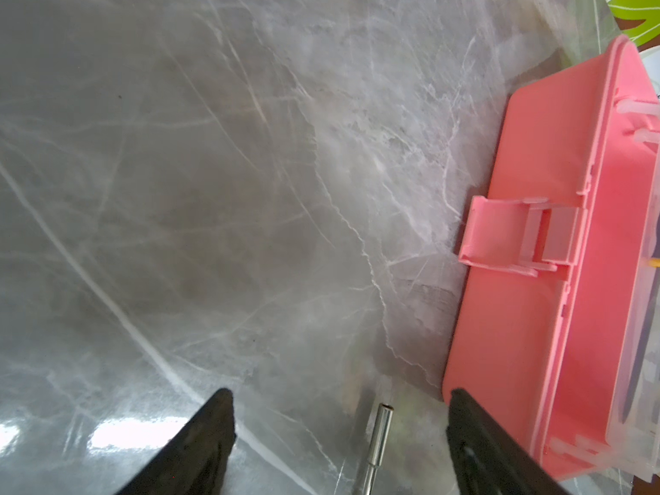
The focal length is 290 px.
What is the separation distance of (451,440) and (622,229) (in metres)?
0.261

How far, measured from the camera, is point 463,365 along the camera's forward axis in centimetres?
20.7

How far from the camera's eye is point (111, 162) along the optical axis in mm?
116

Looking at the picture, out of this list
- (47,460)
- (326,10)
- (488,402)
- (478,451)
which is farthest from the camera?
(488,402)

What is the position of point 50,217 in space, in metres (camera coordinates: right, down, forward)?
(-0.101, -0.010, 0.109)

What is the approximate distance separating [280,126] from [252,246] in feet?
0.190

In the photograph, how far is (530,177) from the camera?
198 mm

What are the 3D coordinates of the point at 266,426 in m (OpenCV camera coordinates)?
(-0.033, 0.089, 0.155)

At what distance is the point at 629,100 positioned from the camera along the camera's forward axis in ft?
0.694

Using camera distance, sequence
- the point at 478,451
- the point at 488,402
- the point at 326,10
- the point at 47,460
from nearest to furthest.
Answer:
the point at 478,451, the point at 47,460, the point at 326,10, the point at 488,402

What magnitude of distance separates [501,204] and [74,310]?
0.242 meters

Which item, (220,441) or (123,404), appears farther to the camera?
(123,404)

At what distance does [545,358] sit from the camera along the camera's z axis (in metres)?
0.159

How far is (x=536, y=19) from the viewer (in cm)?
24.9

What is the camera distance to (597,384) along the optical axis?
0.220 meters

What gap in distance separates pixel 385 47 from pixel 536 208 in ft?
0.444

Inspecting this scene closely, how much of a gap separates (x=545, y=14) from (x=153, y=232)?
36.1 centimetres

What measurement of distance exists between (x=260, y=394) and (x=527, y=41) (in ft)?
1.090

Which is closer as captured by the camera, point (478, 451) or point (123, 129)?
point (478, 451)

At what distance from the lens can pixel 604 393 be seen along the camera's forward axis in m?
0.211

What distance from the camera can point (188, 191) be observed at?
0.424ft

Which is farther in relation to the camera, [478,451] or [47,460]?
[47,460]

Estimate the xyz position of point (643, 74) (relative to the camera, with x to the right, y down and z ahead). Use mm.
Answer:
(222, -114, 194)
